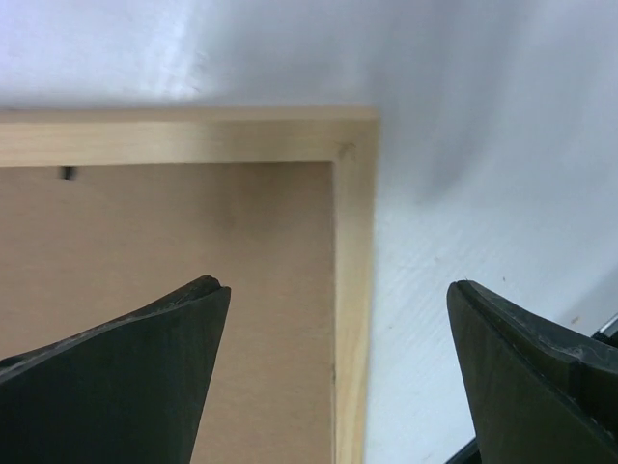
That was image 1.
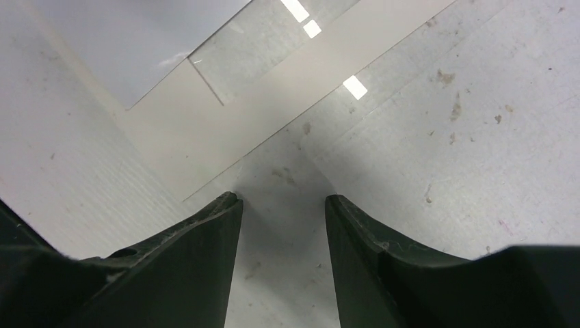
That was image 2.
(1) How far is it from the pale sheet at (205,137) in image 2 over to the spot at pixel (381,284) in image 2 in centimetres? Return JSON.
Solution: {"result_cm": 11.2}
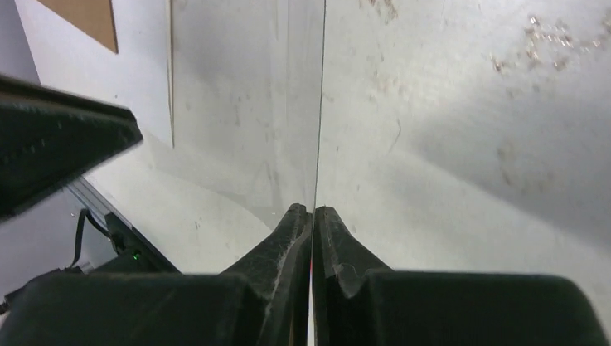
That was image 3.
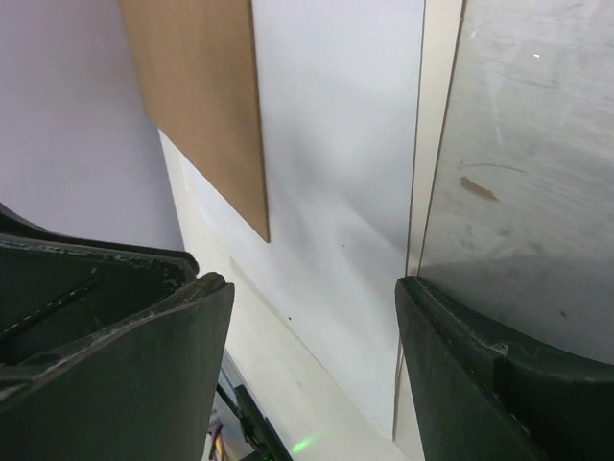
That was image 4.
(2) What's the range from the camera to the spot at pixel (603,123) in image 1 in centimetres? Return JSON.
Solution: {"result_cm": 15.4}
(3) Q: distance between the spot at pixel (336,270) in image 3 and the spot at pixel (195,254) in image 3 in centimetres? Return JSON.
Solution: {"result_cm": 34.9}
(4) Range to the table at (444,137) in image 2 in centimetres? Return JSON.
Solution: {"result_cm": 14.3}
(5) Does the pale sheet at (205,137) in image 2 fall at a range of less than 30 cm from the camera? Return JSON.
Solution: {"result": true}
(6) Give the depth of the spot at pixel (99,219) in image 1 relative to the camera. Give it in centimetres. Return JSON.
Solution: {"result_cm": 17.3}
